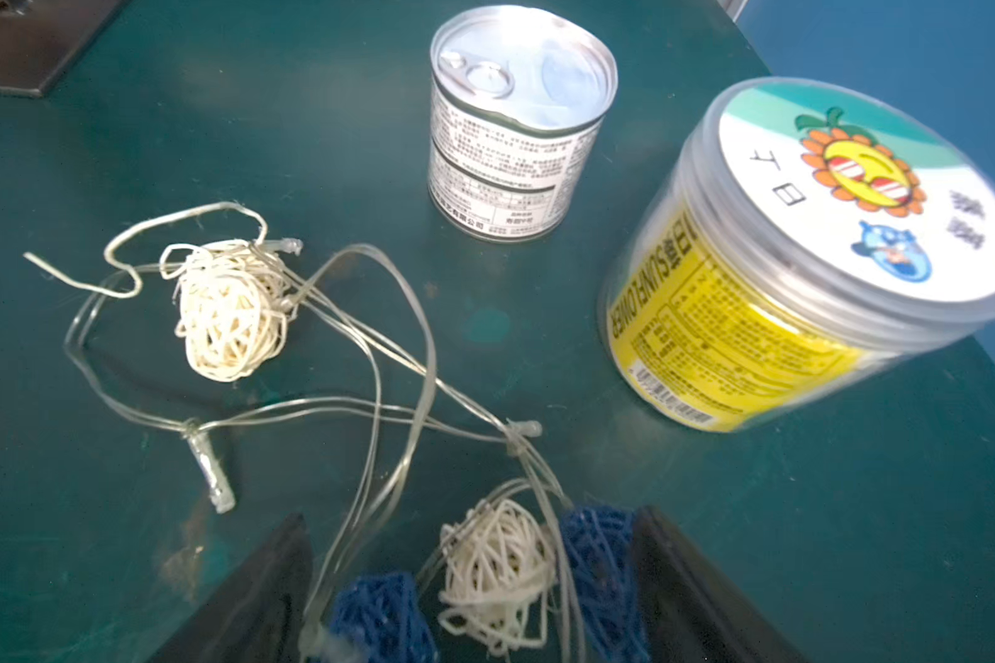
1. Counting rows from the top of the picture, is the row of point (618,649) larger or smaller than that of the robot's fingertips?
larger
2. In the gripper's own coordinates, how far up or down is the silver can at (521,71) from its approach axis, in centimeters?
up: 9.0
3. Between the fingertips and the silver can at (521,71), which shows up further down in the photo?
the fingertips
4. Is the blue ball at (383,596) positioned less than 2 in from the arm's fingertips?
yes
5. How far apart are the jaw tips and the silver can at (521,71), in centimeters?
16.6
